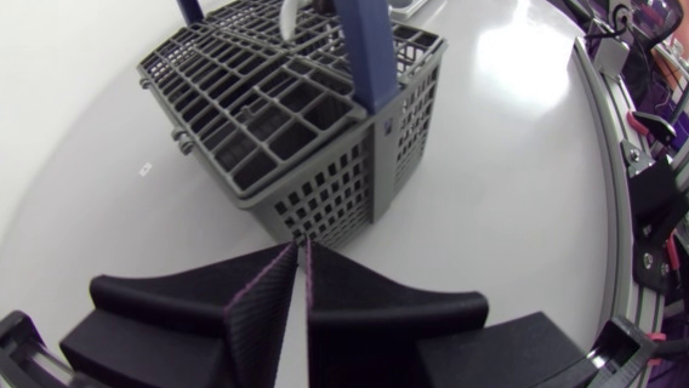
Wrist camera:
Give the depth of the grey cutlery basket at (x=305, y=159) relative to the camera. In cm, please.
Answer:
11.2 cm
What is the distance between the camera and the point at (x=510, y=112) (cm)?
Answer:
26.3 cm
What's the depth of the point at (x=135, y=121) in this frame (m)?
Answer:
0.327 m
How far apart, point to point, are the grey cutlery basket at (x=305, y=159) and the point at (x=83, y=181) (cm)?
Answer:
41.5 cm
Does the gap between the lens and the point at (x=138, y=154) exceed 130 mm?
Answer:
Yes
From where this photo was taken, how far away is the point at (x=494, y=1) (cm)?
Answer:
43.3 cm
